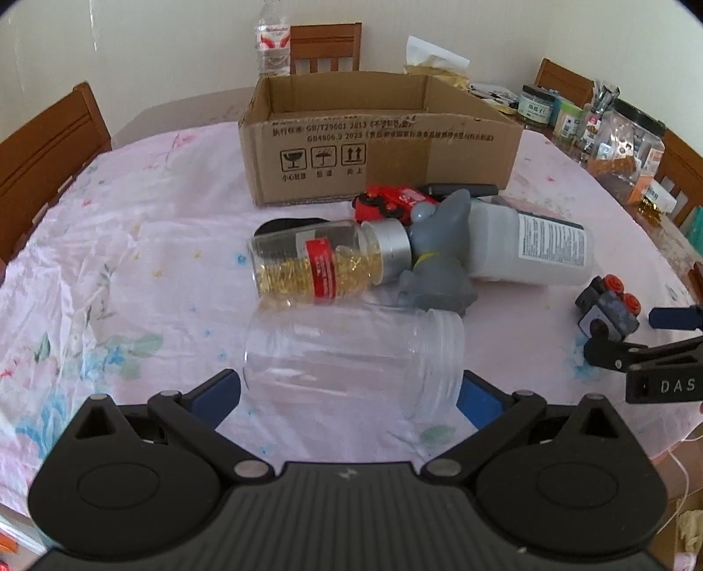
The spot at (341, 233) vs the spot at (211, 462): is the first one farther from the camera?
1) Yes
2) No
1
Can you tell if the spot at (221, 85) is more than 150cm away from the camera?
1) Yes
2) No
2
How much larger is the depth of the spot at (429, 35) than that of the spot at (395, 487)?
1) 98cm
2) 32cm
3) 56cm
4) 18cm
1
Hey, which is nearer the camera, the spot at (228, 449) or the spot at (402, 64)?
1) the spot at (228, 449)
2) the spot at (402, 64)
1
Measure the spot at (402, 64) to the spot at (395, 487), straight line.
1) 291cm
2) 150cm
2
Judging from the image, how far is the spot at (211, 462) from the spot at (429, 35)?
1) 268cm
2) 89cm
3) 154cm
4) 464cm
3
